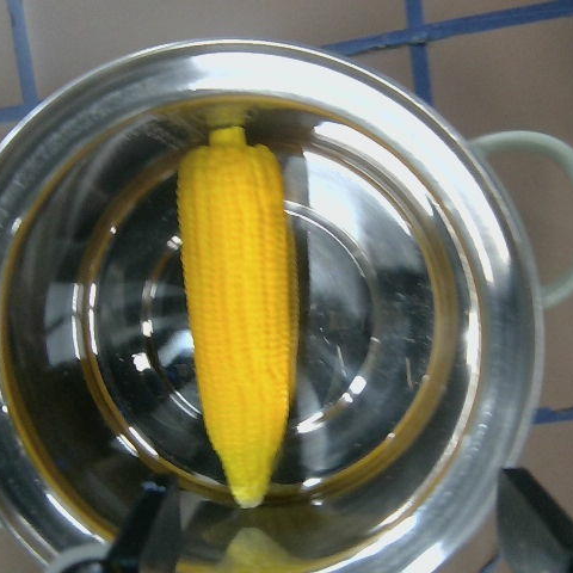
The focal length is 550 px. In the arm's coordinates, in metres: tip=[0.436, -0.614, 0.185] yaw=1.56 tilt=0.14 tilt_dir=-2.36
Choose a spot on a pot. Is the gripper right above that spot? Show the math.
Pot: pixel (72, 402)
Where the gripper would land: (344, 389)
Gap right in the image ≈ -0.134 m
Gap up in the image ≈ 0.003 m
Image right, in the arm's axes = (cos(yaw), sin(yaw)) = (cos(1.56), sin(1.56)) = (0.011, 1.000)
Image up, in the arm's axes = (-sin(yaw), cos(yaw)) = (-1.000, 0.011)
Move = gap right × image right + gap up × image up = -0.134 × (0.011, 1.000) + 0.003 × (-1.000, 0.011) = (-0.004, -0.134) m
Goal = tip + move = (0.436, -0.614) + (-0.004, -0.134) = (0.432, -0.748) m
Length of the move = √((-0.004)² + (-0.134)²) = 0.134 m
Lined up (within 0.02 m)? 0.134 ≥ 0.02, so no
